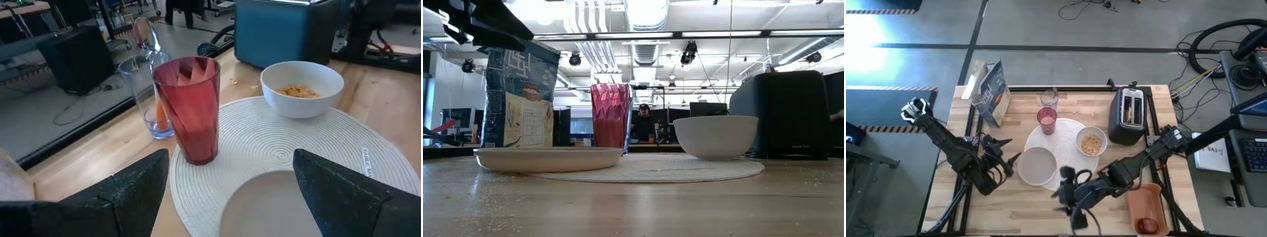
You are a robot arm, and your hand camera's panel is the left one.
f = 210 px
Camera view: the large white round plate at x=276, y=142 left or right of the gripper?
The large white round plate at x=276, y=142? right.
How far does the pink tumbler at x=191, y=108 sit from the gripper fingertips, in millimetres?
Looks like 168 millimetres.
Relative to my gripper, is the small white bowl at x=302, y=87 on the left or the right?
Right, that's it.
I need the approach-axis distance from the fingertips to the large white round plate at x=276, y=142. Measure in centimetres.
Approximately 24.3 centimetres.
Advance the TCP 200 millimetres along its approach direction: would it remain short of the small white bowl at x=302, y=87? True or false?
True.
